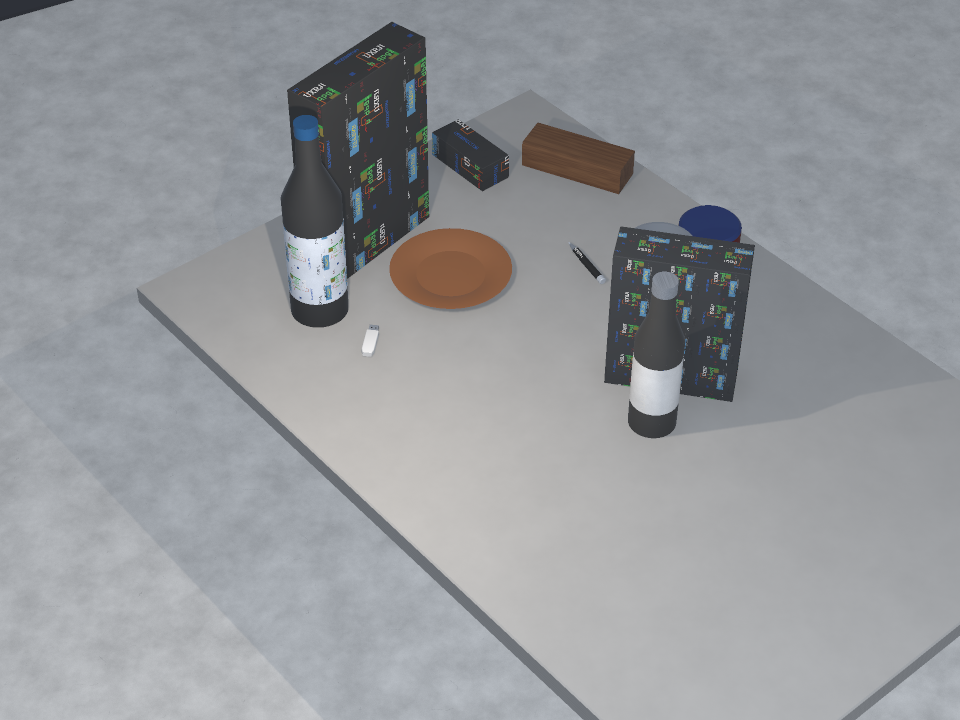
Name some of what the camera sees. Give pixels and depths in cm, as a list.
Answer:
- block (578,158): 259.1 cm
- plate (450,268): 247.8 cm

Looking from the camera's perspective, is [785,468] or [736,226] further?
[736,226]

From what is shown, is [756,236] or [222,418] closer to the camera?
[222,418]

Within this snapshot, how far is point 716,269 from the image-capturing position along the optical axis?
2163 millimetres

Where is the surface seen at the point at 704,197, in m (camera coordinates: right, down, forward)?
(0.433, -0.313, 3.559)

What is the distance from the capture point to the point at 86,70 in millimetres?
3858

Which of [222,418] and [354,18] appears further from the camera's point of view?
[354,18]

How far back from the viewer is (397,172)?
2.45 m

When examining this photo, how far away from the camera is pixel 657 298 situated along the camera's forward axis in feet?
6.96

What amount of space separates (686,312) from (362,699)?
0.85m

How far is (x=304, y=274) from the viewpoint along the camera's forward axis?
2.34m

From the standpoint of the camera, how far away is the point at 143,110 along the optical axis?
3.76 meters

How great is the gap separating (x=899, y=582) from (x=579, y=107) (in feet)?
6.11

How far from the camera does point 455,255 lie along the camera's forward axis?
249.7 cm

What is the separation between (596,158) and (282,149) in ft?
3.99

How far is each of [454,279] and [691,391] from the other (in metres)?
0.37

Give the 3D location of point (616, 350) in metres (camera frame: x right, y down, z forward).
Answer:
(0.169, -0.012, 2.283)

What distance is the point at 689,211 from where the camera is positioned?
8.259ft
